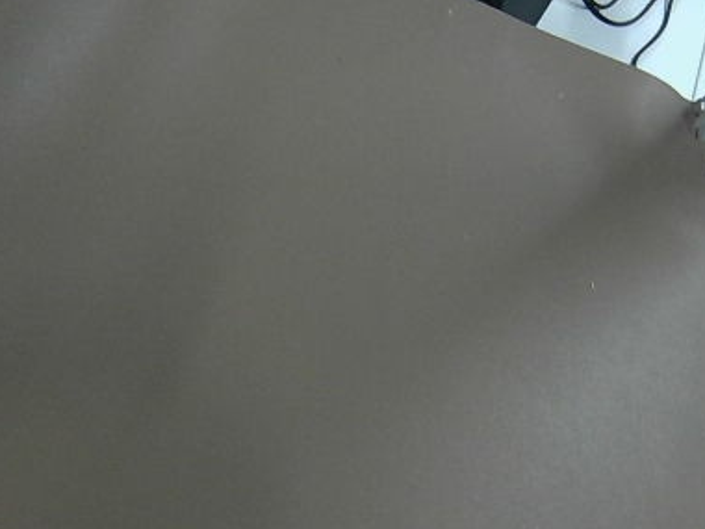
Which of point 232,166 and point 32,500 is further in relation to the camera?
point 232,166

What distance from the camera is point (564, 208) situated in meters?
0.471

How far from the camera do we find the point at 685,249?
1.565 ft

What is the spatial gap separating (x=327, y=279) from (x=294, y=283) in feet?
0.055

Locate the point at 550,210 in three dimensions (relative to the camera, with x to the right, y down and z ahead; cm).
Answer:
(10.7, -2.9, 46.8)

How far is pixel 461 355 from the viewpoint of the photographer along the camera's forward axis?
0.418m

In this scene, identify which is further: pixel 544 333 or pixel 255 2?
pixel 255 2

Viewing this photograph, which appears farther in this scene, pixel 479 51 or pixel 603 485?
pixel 479 51

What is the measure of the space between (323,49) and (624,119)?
18.1cm

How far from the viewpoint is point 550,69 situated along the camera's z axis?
0.512m

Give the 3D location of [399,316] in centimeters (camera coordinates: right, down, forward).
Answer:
(2.3, 2.5, 42.0)

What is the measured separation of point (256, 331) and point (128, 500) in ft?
0.305

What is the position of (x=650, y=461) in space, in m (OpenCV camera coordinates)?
(0.146, 0.096, 0.416)

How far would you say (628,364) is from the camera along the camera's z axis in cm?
43.7

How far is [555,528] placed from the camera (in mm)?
391

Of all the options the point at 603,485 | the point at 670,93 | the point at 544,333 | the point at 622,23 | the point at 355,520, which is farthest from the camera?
the point at 622,23

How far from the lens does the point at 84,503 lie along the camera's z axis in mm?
351

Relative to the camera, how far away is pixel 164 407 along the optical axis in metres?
0.375

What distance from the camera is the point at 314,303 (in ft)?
1.353

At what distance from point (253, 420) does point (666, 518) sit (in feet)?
0.663

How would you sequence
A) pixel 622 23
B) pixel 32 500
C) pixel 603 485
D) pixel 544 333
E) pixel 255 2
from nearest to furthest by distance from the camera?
pixel 32 500
pixel 603 485
pixel 544 333
pixel 255 2
pixel 622 23

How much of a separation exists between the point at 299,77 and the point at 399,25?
74mm

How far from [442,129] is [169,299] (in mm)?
179
